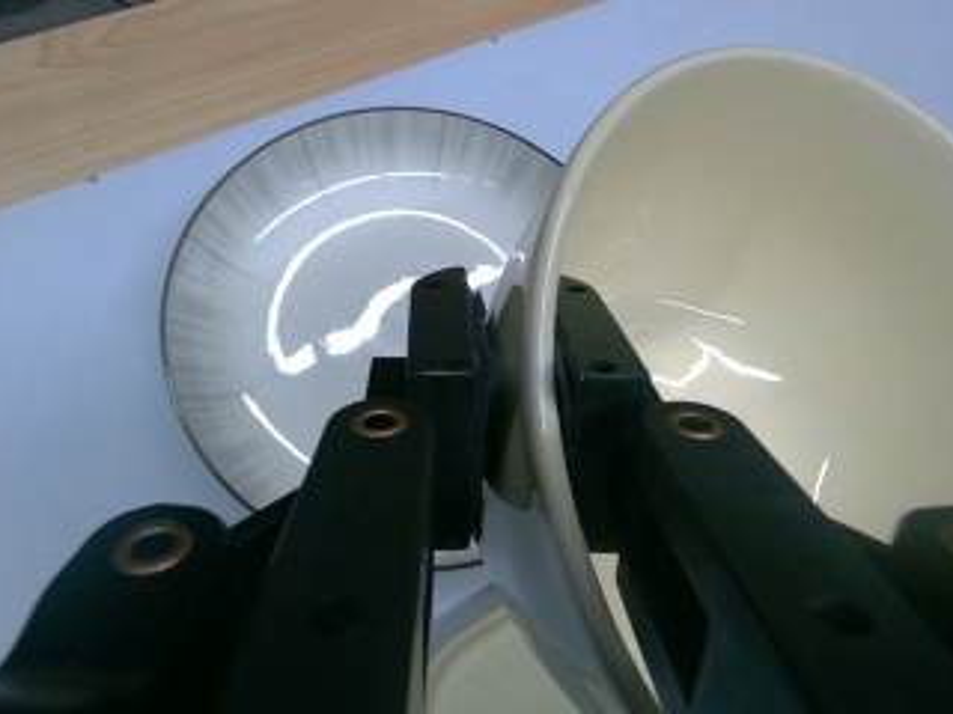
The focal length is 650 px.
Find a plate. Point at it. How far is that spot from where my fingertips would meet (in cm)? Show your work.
Where the fingertips would meet: pixel (481, 329), depth ≈ 10.8 cm
Plate: pixel (394, 194), depth ≈ 27.4 cm
Ahead = object depth − fingertip depth = 27.4 − 10.8 = 16.6 cm
Right of the fingertips ≈ -2.9 cm
Down from the fingertips ≈ -6.4 cm
Distance = √(ahead² + right² + down²) = √(16.6² + (-2.9)² + (-6.4)²) = 18.0 cm
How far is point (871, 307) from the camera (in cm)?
16.7
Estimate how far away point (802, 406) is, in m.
0.178
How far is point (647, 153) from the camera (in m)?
0.139
